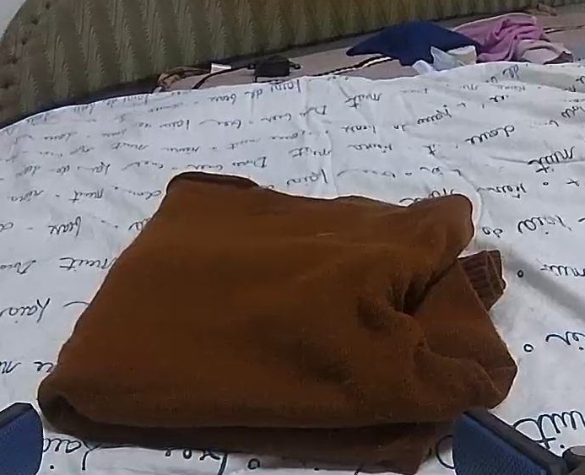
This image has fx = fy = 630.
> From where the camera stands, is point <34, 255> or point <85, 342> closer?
Point <85, 342>
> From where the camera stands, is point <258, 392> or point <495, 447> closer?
Point <495, 447>
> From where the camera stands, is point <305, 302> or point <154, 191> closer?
Point <305, 302>
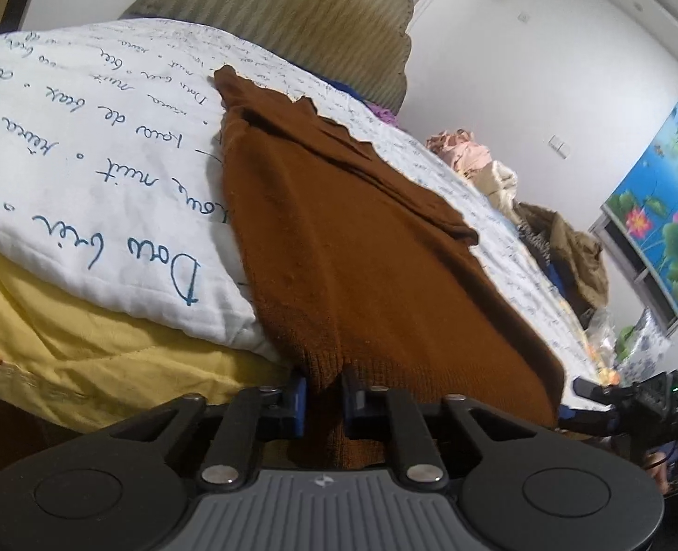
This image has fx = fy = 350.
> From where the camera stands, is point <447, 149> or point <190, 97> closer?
Point <190, 97>
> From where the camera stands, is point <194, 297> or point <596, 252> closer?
Point <194, 297>
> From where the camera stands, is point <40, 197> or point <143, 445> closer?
Point <143, 445>
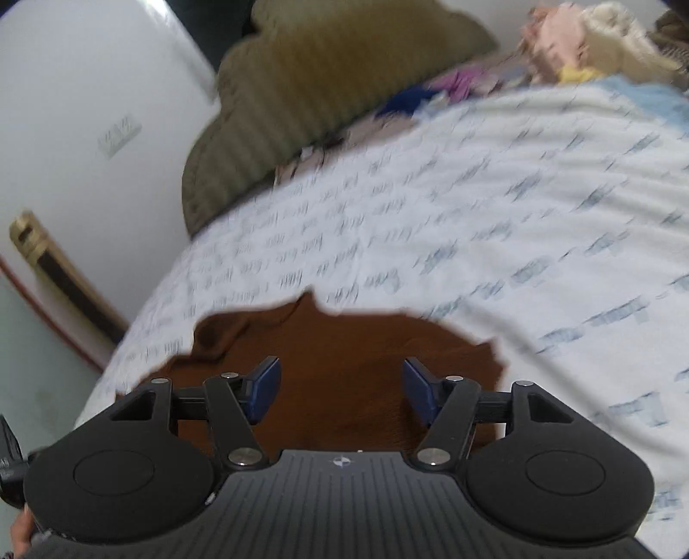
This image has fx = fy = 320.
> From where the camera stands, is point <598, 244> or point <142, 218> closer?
Point <598, 244>
